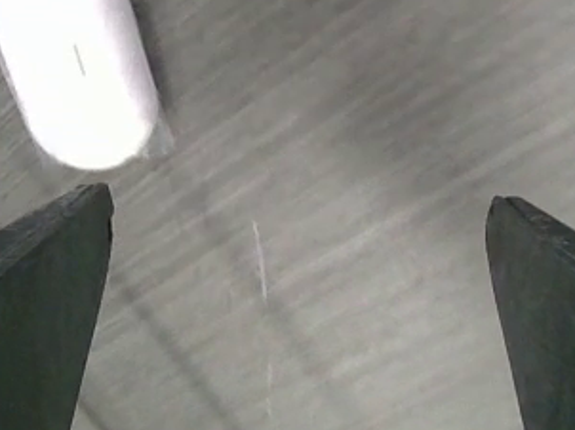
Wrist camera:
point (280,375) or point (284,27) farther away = point (280,375)
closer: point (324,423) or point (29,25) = point (29,25)
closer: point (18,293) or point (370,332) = point (18,293)
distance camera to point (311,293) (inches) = 9.5
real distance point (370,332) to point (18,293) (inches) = 6.0
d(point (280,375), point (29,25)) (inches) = 5.4
